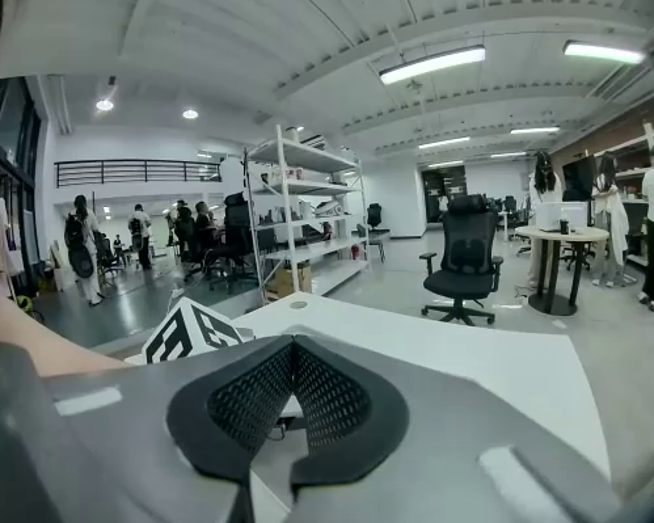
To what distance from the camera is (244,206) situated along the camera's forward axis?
2043 mm

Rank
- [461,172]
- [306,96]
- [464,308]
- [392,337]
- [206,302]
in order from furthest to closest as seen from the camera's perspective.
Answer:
[461,172] > [306,96] > [206,302] > [464,308] > [392,337]

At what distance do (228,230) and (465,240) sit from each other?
2.310m

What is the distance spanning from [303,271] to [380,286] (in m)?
1.149

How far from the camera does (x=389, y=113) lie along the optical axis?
9.152 ft

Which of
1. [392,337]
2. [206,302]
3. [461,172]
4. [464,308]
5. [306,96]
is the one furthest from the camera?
[461,172]

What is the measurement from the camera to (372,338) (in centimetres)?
38.7

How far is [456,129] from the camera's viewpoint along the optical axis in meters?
3.414

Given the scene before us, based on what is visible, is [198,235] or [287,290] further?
[198,235]

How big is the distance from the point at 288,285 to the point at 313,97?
8.244 ft

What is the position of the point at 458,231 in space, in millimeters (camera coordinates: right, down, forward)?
(1069, -227, 1473)

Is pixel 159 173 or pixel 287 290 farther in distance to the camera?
pixel 159 173

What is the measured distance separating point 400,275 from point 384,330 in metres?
2.464

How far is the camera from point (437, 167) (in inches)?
179.56

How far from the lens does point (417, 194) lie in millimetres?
4695

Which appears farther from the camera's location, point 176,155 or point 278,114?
point 176,155

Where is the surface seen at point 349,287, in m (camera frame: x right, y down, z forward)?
(0.282, 0.331, 2.495)

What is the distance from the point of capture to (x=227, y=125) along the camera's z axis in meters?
4.618

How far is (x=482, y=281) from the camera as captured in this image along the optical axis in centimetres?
124.8

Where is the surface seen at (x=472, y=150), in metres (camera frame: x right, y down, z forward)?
(3.784, -2.710, 4.061)

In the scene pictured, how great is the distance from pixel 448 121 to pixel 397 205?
7.645 feet

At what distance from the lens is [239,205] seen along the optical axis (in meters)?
2.059

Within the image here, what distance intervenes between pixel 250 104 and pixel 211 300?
251.6cm
